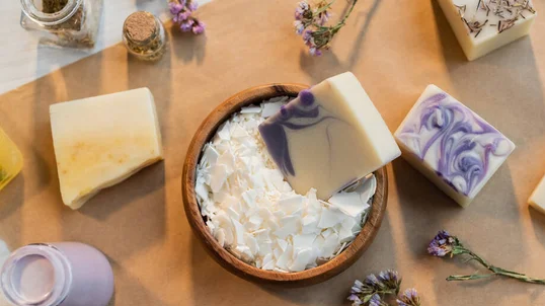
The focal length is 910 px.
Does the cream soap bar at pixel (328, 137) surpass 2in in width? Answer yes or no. Yes
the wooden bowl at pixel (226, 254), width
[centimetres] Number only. 13
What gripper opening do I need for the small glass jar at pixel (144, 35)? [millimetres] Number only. 29
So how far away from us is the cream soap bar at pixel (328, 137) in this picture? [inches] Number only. 23
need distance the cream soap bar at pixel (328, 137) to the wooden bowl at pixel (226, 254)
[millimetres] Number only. 100
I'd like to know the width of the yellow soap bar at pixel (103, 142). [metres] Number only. 0.07
